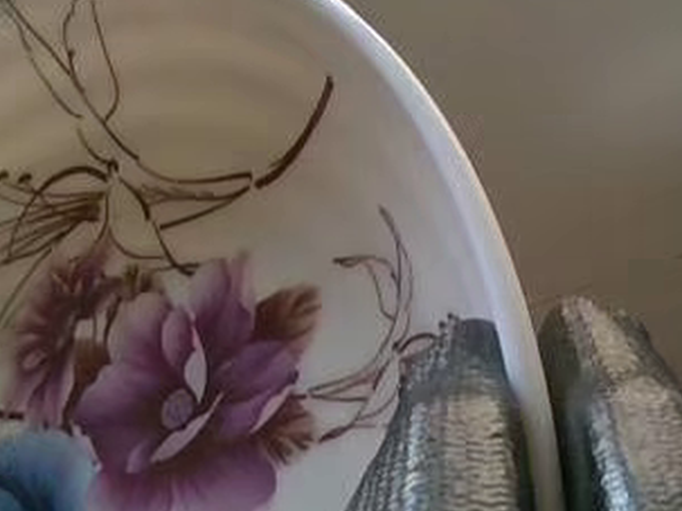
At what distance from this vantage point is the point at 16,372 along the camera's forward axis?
165 mm

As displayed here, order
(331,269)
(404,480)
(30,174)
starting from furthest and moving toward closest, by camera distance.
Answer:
(30,174) → (331,269) → (404,480)

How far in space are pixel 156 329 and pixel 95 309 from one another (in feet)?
0.050

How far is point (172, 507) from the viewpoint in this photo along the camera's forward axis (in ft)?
0.445

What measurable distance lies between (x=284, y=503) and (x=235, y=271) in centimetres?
3.8

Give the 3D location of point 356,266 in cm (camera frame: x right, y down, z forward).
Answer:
(0.2, 0.2, 12.7)

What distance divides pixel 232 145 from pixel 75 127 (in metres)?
0.035

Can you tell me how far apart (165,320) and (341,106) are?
1.95 inches

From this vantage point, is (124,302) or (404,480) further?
(124,302)

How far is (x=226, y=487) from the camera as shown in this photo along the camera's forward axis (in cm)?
13.2

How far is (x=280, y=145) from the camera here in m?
0.138

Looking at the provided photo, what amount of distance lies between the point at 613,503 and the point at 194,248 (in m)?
0.101

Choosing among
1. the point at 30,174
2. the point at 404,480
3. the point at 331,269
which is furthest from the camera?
the point at 30,174

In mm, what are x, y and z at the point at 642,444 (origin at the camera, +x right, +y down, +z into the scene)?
(22, 14, 65)

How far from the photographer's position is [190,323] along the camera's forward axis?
0.148 m

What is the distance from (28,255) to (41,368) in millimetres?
23

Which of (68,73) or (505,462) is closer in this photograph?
(505,462)

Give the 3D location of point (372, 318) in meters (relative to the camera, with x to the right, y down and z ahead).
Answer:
(0.004, 0.008, 0.123)

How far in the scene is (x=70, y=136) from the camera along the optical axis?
0.544ft

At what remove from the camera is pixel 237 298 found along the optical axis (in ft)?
0.471

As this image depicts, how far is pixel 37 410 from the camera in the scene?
0.159 metres

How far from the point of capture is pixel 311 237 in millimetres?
135
